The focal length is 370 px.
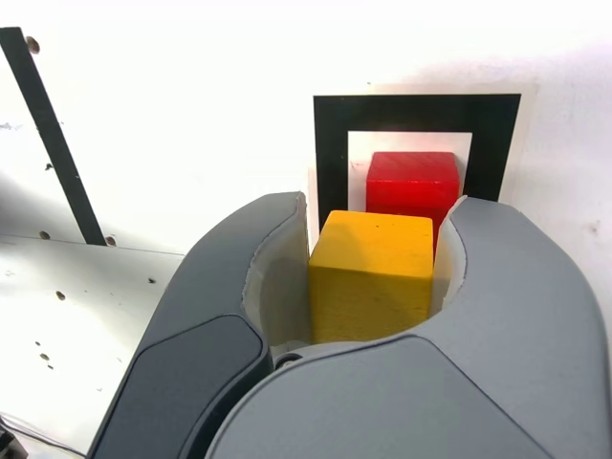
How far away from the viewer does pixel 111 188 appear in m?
0.257

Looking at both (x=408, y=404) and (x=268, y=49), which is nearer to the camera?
(x=408, y=404)

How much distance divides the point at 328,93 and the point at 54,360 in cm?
41.1

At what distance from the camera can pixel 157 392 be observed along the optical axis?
62mm

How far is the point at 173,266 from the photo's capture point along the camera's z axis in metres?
0.280

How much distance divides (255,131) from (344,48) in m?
0.065

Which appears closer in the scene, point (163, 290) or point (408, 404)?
point (408, 404)

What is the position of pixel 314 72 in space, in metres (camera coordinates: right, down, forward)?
(0.005, -0.079, 0.186)

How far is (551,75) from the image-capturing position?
0.162m

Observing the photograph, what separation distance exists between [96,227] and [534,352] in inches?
11.61

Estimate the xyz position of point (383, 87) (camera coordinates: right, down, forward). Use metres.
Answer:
(0.040, -0.070, 0.182)

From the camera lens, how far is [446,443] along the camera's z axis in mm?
49

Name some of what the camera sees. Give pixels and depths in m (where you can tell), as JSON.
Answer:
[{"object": "straight black strip", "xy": [48, 134], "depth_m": 0.248}, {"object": "yellow cube", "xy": [372, 277]}, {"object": "red cube", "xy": [413, 183], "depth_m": 0.161}]

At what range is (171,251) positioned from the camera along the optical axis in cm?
27.3

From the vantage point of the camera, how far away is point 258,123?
0.680 feet

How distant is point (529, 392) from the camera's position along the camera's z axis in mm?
53

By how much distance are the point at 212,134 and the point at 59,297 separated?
240mm
